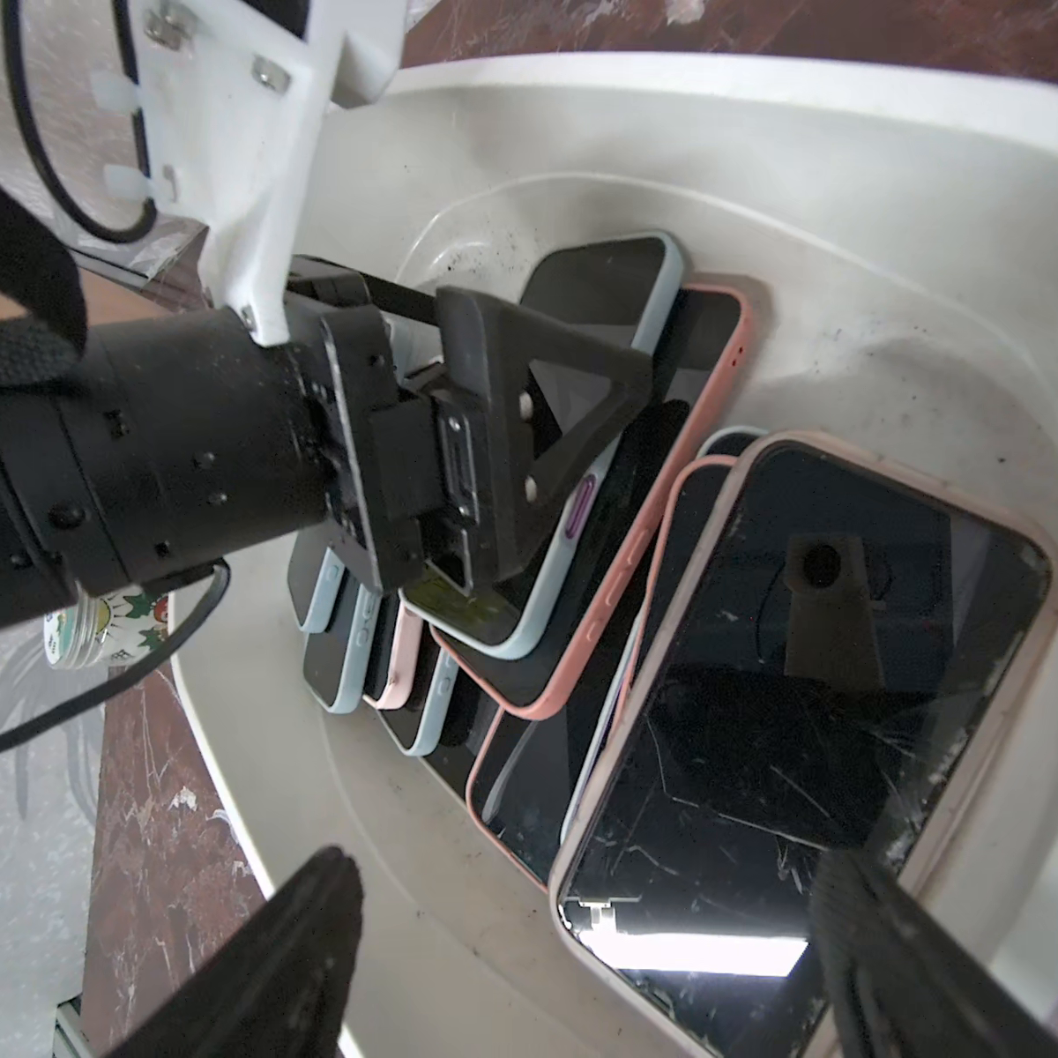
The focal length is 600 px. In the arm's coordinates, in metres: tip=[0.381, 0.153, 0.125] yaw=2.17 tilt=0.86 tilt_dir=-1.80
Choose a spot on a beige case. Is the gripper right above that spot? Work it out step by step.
Beige case: at (812, 688)
Going straight down, the gripper lands at: (773, 773)
Offset right in the image: about 0.010 m
Offset up in the image: about 0.021 m
Image right, in the arm's axes = (cos(yaw), sin(yaw)) = (cos(2.17), sin(2.17)) = (-0.564, 0.826)
Image up, in the arm's axes = (-sin(yaw), cos(yaw)) = (-0.826, -0.564)
Move = offset right * image right + offset up * image up = 0.010 * (-0.564, 0.826) + 0.021 * (-0.826, -0.564) = (-0.023, -0.004) m
New position = tip + move = (0.381, 0.153) + (-0.023, -0.004) = (0.358, 0.149) m
Distance to move = sqrt((-0.023)^2 + (-0.004)^2) = 0.023 m
Lined up (within 0.02 m)? 0.023 >= 0.02, so no
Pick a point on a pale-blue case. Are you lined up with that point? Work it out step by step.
Pale-blue case: at (602, 274)
Going straight down, the gripper lands at: (773, 773)
Offset right in the image: about -0.060 m
Offset up in the image: about 0.153 m
Image right, in the arm's axes = (cos(yaw), sin(yaw)) = (cos(2.17), sin(2.17)) = (-0.564, 0.826)
Image up, in the arm's axes = (-sin(yaw), cos(yaw)) = (-0.826, -0.564)
Move = offset right * image right + offset up * image up = -0.060 * (-0.564, 0.826) + 0.153 * (-0.826, -0.564) = (-0.093, -0.136) m
New position = tip + move = (0.381, 0.153) + (-0.093, -0.136) = (0.288, 0.017) m
Distance to move = sqrt((-0.093)^2 + (-0.136)^2) = 0.165 m
Lined up (within 0.02 m)? 0.165 >= 0.02, so no
